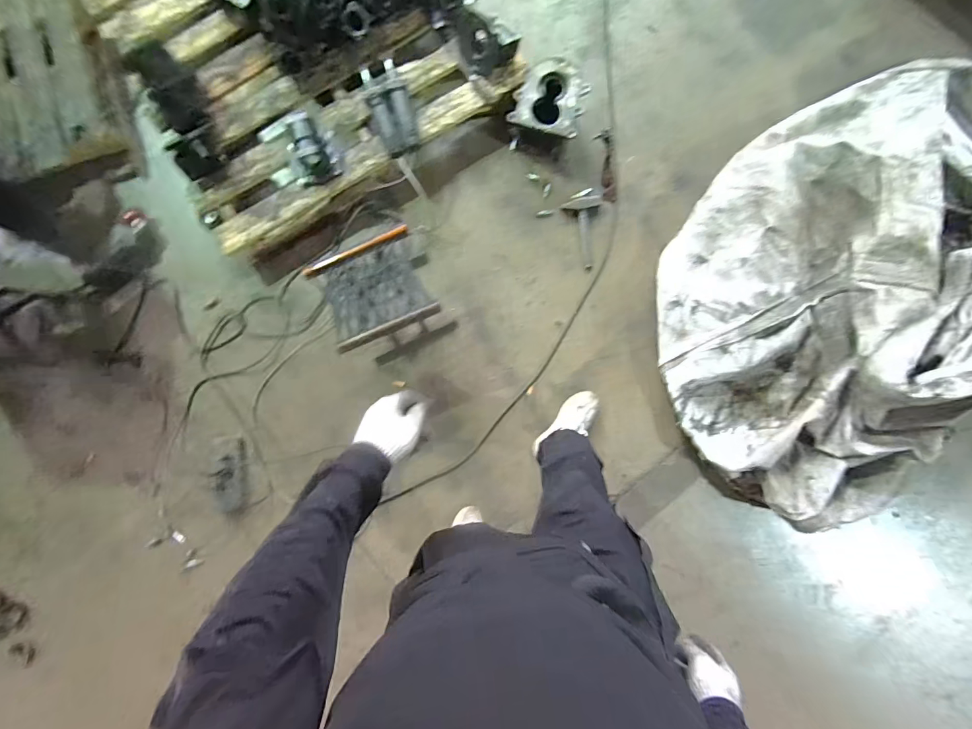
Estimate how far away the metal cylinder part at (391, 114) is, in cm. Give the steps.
Opposite edges: (383, 61), (412, 152)
Actual size ≈ 28.0 cm
Apparent size = √((412 − 383)² + (152 − 61)²) = 96 px
Focal length ≈ 430 px
Depth = focal length × actual size ÷ apparent size = 430 × 28.0 ÷ 96 = 125.4 cm
